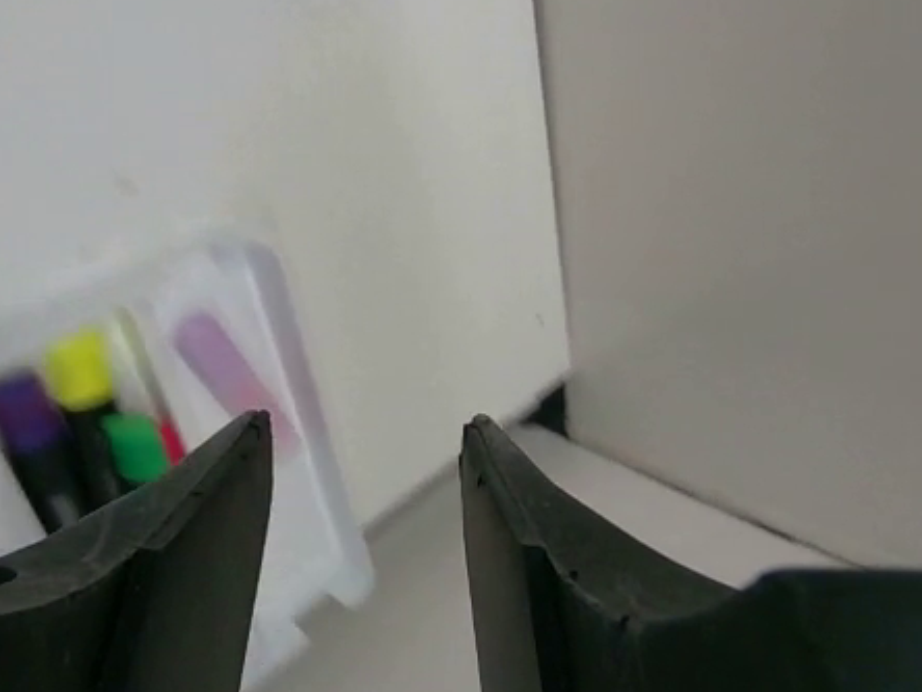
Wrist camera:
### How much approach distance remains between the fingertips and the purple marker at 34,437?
Approximately 123 mm.

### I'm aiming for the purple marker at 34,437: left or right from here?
That's left.

